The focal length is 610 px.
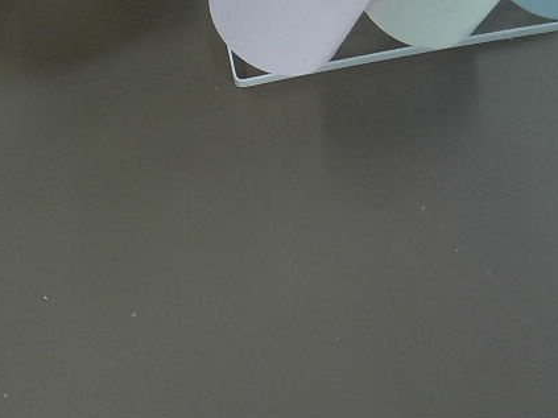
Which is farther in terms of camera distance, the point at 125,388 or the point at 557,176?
the point at 557,176

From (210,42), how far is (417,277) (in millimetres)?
204

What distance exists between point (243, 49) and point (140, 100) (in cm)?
12.1

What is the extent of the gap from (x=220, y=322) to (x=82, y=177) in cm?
13.1

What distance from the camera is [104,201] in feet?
1.29

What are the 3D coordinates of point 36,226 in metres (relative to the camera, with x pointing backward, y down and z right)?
(-0.390, 0.011, -0.158)

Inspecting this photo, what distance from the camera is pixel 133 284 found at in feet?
1.28

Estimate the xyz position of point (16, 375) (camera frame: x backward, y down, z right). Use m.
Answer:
(-0.383, 0.106, -0.167)

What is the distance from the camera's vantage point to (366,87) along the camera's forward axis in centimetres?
40.9

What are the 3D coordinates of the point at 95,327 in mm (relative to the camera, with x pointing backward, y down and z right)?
(-388, 76, -117)

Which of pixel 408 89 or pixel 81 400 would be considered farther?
pixel 408 89

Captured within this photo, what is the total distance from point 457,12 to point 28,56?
27.1 cm

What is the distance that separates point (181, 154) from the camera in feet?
1.31

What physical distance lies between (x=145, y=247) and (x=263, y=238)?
0.08 metres

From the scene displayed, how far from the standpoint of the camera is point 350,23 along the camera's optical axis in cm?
29.2

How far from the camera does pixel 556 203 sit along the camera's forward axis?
0.41 meters

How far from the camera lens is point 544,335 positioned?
0.41 m

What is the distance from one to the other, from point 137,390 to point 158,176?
137mm

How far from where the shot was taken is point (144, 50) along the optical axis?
401 millimetres

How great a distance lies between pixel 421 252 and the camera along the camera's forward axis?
404 millimetres
